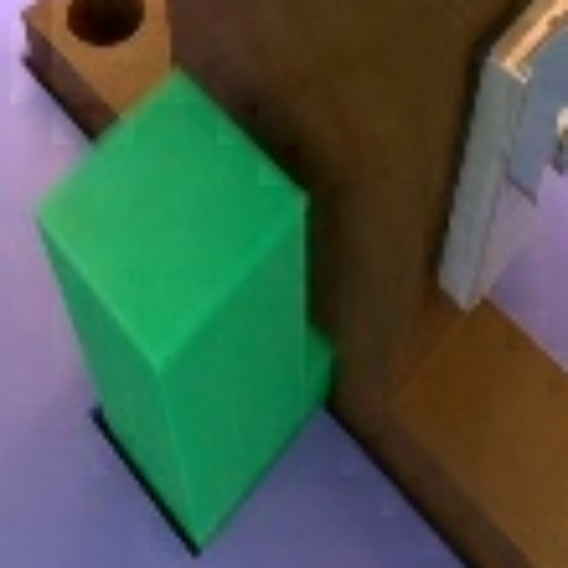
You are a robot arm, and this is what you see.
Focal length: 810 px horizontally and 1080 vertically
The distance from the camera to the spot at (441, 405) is 6.3 inches.
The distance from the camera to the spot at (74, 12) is 8.3 inches.
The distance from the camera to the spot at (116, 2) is 8.6 inches.
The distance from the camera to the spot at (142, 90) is 7.9 inches.
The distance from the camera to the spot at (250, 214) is 4.8 inches.
